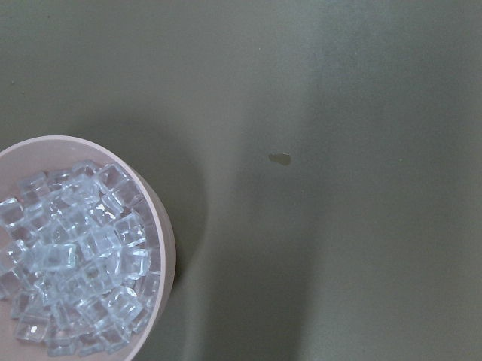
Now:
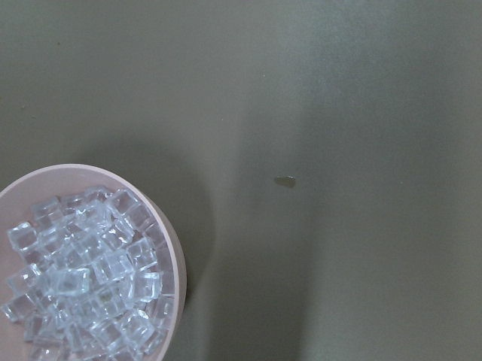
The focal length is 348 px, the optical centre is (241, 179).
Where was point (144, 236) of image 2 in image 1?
[132, 212]
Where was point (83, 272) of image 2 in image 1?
[69, 248]
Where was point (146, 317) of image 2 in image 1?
[134, 295]
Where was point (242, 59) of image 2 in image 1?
[238, 31]
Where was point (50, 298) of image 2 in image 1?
[37, 275]
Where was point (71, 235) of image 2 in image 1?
[58, 210]
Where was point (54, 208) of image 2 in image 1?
[41, 183]
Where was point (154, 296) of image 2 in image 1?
[142, 273]
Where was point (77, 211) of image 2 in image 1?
[63, 186]
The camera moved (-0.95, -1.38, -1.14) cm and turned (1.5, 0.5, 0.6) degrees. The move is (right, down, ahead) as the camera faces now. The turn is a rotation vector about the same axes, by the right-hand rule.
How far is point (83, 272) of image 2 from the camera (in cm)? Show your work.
Match in image 1: (69, 248)
Lens distortion: small
Without the rotation = (69, 248) rotated by (-1.5, -0.5, -0.6) degrees = (65, 260)
Shift in x = 65 - 83 = -18 px
Pixels from centre = 65 - 241 = -176 px
Depth = (focal length * move right - pixels from centre * move ahead) / shift = (348 * (-0.95) - (-176) * (-1.14)) / (-18) = (-330.6 - 200.64) / (-18) = -531.24 / (-18) = 29.5 cm
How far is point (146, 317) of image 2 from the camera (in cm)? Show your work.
Match in image 1: (134, 295)
Lens distortion: small
Without the rotation = (134, 295) rotated by (-1.5, -0.5, -0.6) degrees = (131, 307)
Shift in x = 131 - 146 = -15 px
Pixels from centre = 131 - 241 = -110 px
Depth = (focal length * move right - pixels from centre * move ahead) / shift = (348 * (-0.95) - (-110) * (-1.14)) / (-15) = (-330.6 - 125.4) / (-15) = -456 / (-15) = 30.4 cm
